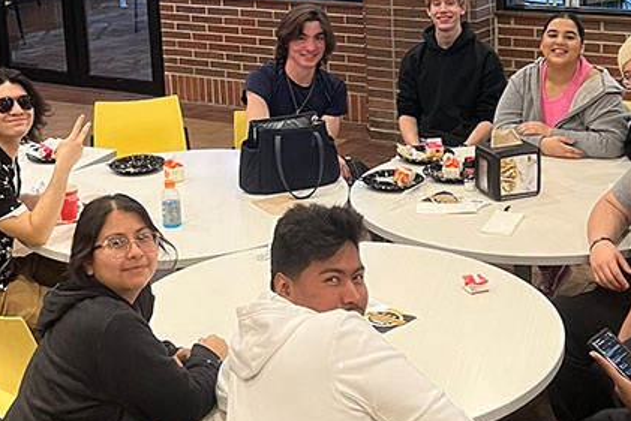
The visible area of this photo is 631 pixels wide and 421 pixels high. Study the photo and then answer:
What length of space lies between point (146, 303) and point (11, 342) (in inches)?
15.0

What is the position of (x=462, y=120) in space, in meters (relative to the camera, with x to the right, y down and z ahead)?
(0.68, -0.42, 5.79)

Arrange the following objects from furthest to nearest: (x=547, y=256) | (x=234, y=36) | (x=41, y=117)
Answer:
1. (x=234, y=36)
2. (x=41, y=117)
3. (x=547, y=256)

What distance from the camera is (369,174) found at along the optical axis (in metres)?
4.78

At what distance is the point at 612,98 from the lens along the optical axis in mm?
4967

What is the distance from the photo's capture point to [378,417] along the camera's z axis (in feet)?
7.76

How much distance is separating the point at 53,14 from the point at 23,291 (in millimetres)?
6415

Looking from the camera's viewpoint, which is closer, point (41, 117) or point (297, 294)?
point (297, 294)

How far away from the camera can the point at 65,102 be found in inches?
379

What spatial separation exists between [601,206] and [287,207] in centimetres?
111

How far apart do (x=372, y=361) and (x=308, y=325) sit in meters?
0.15

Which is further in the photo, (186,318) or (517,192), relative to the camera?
(517,192)

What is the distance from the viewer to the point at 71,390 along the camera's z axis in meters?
2.71

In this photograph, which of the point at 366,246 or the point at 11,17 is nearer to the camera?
the point at 366,246

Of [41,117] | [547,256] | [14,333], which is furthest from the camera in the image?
[41,117]

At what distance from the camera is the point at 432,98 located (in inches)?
228

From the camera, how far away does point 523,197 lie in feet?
14.8

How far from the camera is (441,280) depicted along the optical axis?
3711 millimetres

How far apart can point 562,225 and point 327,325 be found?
6.59 ft

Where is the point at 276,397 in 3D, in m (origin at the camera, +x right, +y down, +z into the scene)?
(-0.08, 0.36, 2.38)

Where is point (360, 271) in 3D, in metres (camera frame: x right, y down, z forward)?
(0.10, 0.13, 2.66)

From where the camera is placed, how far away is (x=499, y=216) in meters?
4.28

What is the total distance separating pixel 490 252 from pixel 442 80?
1.95 m
